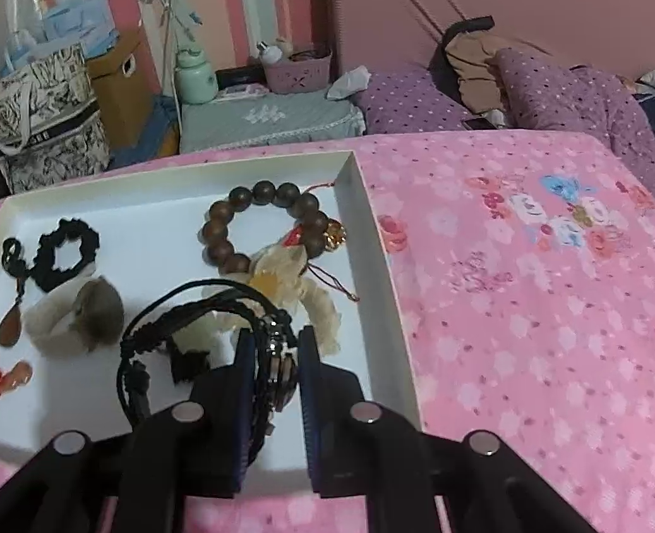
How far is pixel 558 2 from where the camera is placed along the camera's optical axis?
2.913 ft

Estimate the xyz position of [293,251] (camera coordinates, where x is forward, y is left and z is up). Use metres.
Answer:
(0.240, 0.021, 0.009)

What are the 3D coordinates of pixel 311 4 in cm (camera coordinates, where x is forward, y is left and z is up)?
(92.8, 2.2, 74.2)

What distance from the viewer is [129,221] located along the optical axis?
0.297m

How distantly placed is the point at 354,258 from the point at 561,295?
6.19 inches

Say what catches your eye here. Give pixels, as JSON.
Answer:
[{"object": "black corded bracelet", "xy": [183, 320]}]

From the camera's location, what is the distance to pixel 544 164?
343mm

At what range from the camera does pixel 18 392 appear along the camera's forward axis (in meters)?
0.201

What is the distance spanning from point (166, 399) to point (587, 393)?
0.268 meters

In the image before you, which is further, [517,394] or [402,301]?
[402,301]

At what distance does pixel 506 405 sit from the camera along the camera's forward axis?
0.207 meters

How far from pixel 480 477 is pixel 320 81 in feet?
3.565

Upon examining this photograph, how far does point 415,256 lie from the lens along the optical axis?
0.272 m

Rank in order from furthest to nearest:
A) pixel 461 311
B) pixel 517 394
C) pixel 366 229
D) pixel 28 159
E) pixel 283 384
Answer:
pixel 28 159, pixel 366 229, pixel 461 311, pixel 517 394, pixel 283 384

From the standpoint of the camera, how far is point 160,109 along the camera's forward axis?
3.319ft

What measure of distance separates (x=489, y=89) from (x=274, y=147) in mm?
762

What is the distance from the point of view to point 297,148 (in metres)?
0.347

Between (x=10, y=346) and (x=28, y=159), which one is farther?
(x=28, y=159)
